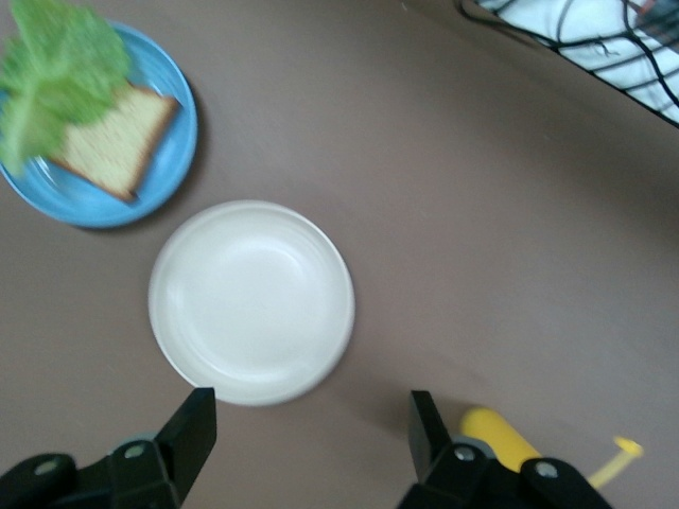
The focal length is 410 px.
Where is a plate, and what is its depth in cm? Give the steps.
Pixel: (250, 291)
Endpoints: (178, 229), (325, 376)
Span in the image = sqrt((325 - 178)^2 + (376 - 229)^2) = 208 px
True span: about 20.9 cm
Distance = focal length * true span / span in the image = 410 * 20.9 / 208 = 41.2 cm
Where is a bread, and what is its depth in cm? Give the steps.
Pixel: (109, 151)
Endpoints: (91, 182), (139, 86)
Span in the image = sqrt((139 - 91)^2 + (182 - 86)^2) = 107 px
True span: about 10.6 cm
Distance = focal length * true span / span in the image = 410 * 10.6 / 107 = 40.6 cm
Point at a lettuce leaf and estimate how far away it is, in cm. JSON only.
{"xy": [67, 60], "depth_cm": 37.7}
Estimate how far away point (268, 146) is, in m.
0.43
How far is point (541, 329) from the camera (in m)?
0.44
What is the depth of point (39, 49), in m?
0.37
